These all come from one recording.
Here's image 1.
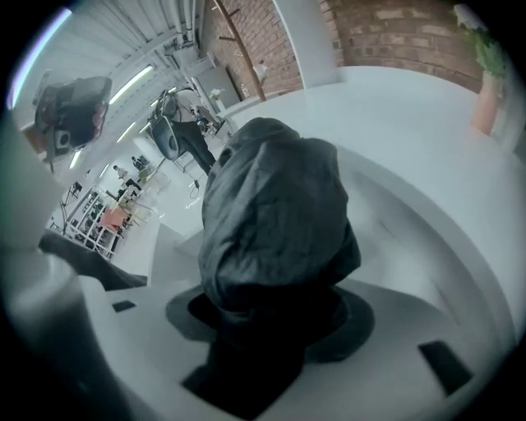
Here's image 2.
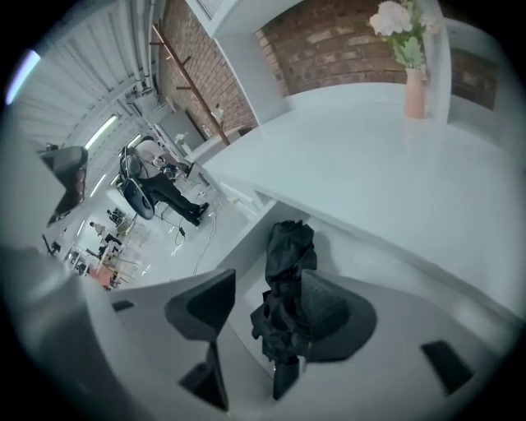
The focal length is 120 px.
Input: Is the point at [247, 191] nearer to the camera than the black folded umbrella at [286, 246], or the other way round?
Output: Going with the black folded umbrella at [286, 246].
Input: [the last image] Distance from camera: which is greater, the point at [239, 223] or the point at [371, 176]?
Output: The point at [239, 223] lies farther out.
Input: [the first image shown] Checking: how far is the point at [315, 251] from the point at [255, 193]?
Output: About 0.052 m.
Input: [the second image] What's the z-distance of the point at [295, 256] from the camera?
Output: 0.167 m.
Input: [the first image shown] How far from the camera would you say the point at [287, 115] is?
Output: About 0.212 m.
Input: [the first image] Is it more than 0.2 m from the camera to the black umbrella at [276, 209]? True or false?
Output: False.
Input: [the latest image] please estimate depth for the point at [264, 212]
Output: 0.227 m or so.
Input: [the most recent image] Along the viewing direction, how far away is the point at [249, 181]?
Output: I'd say 0.234 m.
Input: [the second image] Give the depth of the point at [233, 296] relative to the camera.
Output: It's roughly 0.084 m from the lens.
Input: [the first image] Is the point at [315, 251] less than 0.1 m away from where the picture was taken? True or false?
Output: True.
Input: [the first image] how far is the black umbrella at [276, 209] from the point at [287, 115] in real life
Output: It comes to 0.238 m.
